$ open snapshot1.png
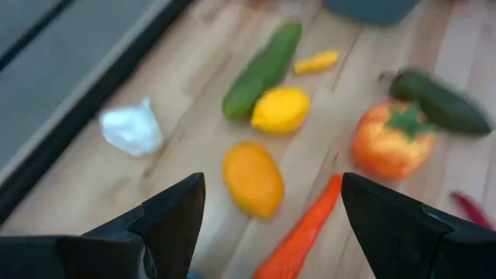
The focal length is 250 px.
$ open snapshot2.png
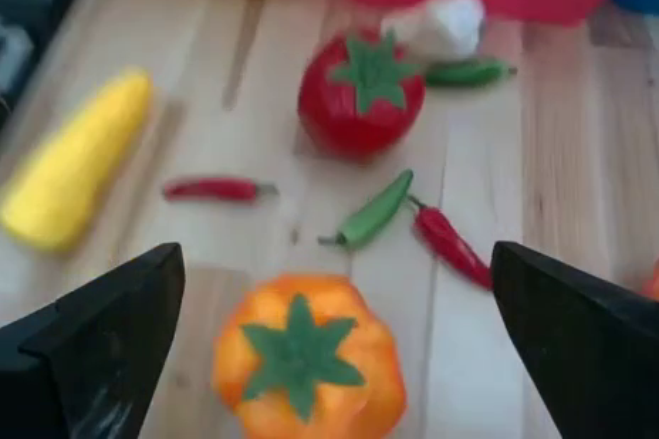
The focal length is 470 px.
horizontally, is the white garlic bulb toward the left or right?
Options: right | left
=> right
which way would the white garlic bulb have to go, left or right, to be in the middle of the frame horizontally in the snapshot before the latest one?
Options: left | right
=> right
